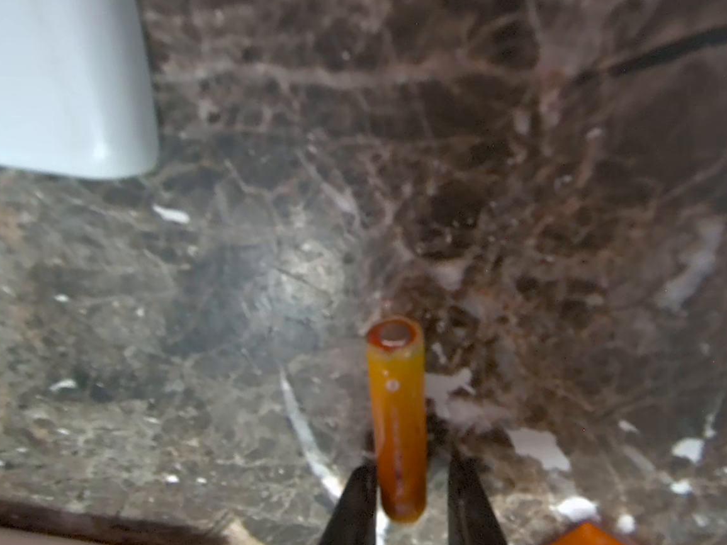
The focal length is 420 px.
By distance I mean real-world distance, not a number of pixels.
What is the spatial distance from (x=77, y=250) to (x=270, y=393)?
46 mm

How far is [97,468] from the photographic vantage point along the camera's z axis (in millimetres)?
123

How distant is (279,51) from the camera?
2.40 inches

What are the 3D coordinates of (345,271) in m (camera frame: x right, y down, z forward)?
(-0.003, 0.000, 0.077)

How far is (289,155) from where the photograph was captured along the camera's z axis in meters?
0.068

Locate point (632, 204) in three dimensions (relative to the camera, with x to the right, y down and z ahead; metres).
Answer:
(0.041, -0.010, 0.059)

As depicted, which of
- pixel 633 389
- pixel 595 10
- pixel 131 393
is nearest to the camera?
pixel 595 10

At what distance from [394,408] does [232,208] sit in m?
0.043

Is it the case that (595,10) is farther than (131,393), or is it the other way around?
(131,393)

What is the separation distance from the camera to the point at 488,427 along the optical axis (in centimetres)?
8.7

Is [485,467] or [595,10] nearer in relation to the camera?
[595,10]

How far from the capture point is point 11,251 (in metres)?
0.091

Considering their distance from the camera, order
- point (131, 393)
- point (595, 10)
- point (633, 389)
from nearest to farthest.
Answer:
point (595, 10) < point (633, 389) < point (131, 393)

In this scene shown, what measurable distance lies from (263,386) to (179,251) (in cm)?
3.2

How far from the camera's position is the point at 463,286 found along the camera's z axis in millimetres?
73

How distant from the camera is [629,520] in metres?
0.091

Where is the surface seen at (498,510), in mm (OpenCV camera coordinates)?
(32, 51, 98)

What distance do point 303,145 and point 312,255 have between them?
1.8 cm

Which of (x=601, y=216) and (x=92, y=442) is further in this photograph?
(x=92, y=442)

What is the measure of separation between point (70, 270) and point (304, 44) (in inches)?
2.56

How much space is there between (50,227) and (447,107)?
0.252ft

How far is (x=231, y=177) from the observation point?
0.073m

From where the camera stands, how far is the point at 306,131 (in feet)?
0.216
